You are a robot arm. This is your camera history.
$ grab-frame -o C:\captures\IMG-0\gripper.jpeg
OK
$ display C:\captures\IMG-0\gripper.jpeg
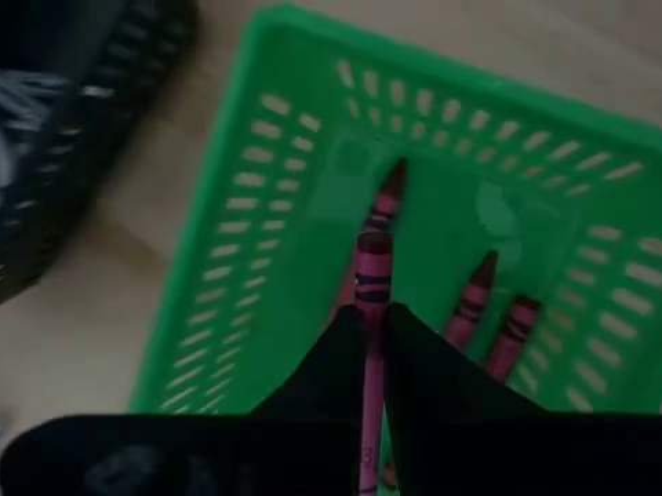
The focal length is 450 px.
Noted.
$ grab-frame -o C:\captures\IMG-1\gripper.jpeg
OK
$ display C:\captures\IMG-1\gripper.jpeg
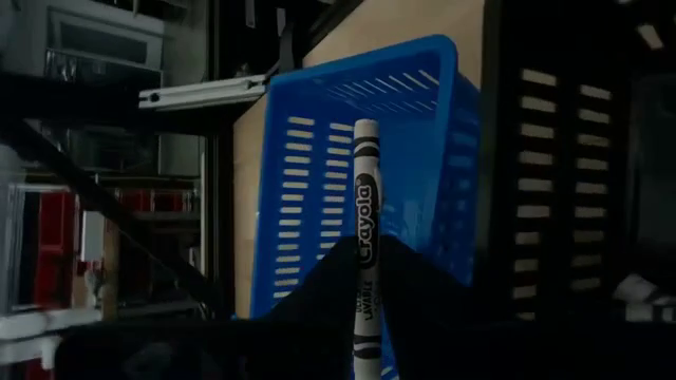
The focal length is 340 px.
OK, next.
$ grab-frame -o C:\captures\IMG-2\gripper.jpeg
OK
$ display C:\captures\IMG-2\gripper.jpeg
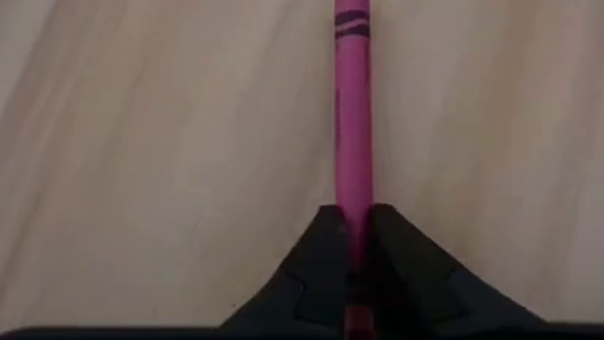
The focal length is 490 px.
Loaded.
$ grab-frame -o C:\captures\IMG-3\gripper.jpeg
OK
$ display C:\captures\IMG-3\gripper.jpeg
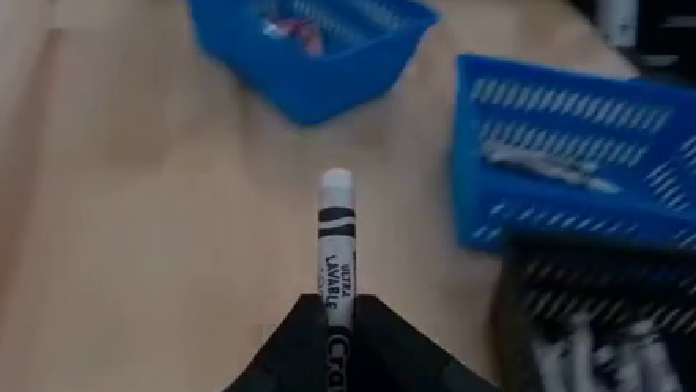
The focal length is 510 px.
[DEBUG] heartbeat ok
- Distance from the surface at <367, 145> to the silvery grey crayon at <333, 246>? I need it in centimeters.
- 22.6 centimetres
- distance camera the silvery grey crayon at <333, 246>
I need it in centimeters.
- 10.9 centimetres
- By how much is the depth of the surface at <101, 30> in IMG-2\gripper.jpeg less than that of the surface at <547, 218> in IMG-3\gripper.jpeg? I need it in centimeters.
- 12.5 centimetres
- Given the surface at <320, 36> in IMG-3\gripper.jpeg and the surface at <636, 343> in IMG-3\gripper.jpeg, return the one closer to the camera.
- The surface at <636, 343> in IMG-3\gripper.jpeg
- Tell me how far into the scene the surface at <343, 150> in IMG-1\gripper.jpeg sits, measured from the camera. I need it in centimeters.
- 19.8 centimetres
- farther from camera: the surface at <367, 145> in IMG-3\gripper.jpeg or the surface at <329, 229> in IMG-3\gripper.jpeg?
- The surface at <367, 145> in IMG-3\gripper.jpeg
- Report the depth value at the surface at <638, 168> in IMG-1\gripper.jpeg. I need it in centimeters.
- 9.6 centimetres
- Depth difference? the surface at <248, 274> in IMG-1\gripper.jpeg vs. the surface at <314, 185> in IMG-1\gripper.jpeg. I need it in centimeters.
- 18.8 centimetres
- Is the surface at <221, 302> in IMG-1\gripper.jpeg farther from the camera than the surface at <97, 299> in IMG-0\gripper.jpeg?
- Yes
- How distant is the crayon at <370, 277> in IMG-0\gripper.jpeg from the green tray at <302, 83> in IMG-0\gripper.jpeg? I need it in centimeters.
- 5.8 centimetres
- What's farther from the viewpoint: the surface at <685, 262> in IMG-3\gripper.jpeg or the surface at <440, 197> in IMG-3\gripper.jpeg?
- The surface at <440, 197> in IMG-3\gripper.jpeg
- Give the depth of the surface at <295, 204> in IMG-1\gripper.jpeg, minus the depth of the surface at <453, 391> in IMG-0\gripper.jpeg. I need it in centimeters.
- 12.5 centimetres
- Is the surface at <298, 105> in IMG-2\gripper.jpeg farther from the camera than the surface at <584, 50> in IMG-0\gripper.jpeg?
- No
